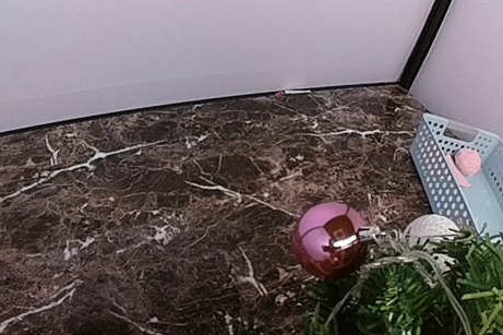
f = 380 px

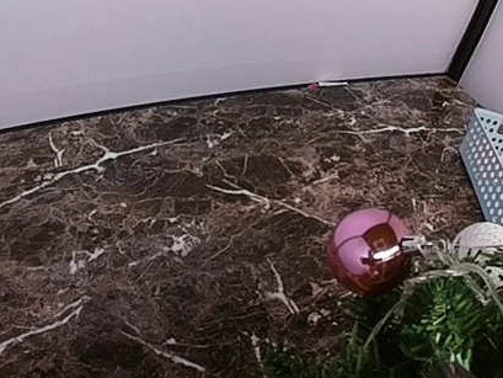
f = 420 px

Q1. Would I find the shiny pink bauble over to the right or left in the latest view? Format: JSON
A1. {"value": "right"}

